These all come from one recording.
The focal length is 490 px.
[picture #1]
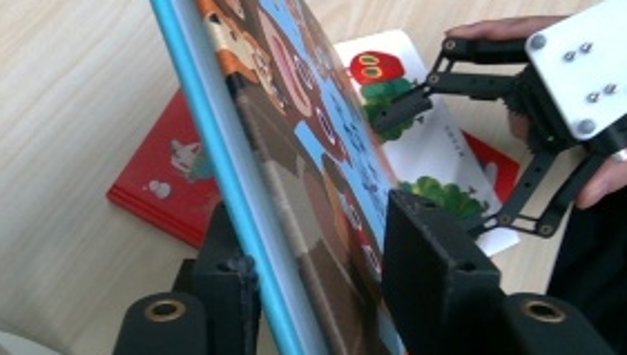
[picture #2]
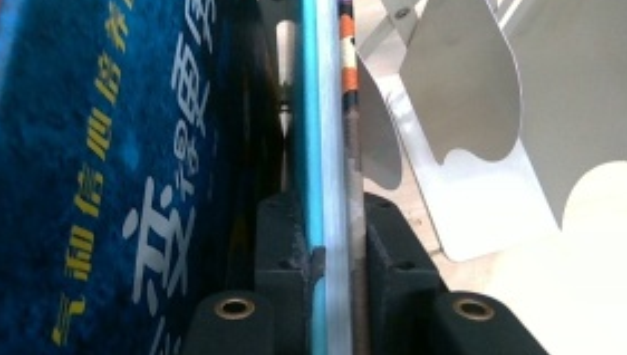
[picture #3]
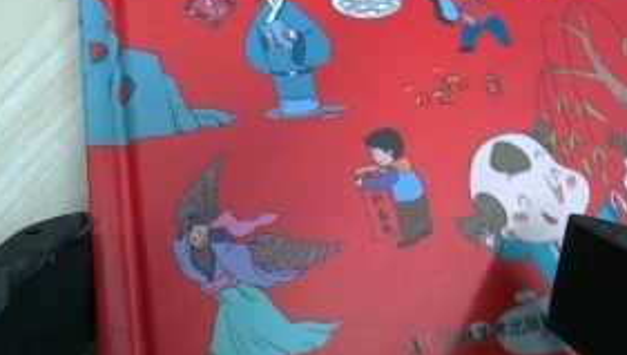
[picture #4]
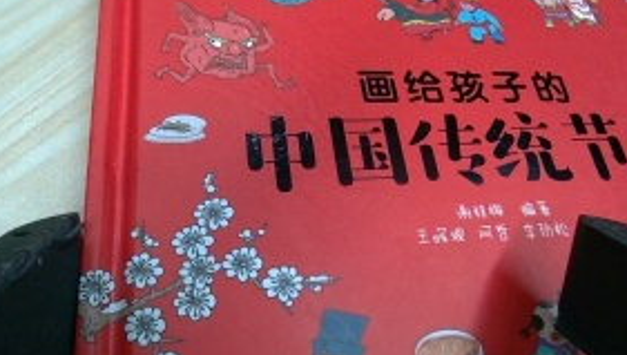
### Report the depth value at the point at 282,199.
Approx. 9.3 cm

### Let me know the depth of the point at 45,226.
Approx. 7.5 cm

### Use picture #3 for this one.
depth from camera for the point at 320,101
Approx. 10.1 cm

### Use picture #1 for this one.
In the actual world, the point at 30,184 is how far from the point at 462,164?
Approx. 28.3 cm

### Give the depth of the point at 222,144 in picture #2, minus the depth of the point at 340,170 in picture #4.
6.0 cm

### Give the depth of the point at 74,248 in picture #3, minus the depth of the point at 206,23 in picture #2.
-6.2 cm

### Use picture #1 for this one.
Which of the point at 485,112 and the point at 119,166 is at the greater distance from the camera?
The point at 485,112

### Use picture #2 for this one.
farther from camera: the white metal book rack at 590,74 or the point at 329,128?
The white metal book rack at 590,74

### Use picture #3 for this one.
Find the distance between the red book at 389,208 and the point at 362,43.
Approx. 3.8 cm

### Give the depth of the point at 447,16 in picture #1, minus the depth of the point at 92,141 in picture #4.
33.5 cm

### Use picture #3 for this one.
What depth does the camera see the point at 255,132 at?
Approx. 9.6 cm

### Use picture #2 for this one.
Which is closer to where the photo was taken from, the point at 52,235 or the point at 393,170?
The point at 52,235

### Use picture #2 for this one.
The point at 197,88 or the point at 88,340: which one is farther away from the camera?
The point at 197,88

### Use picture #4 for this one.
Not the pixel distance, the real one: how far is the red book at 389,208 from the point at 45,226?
Approx. 6.1 cm

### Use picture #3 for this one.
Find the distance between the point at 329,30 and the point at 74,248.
Approx. 6.9 cm

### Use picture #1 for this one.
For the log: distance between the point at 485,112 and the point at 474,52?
Approx. 11.7 cm

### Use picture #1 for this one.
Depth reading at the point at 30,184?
Approx. 28.0 cm

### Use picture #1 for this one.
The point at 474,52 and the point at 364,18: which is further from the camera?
The point at 364,18

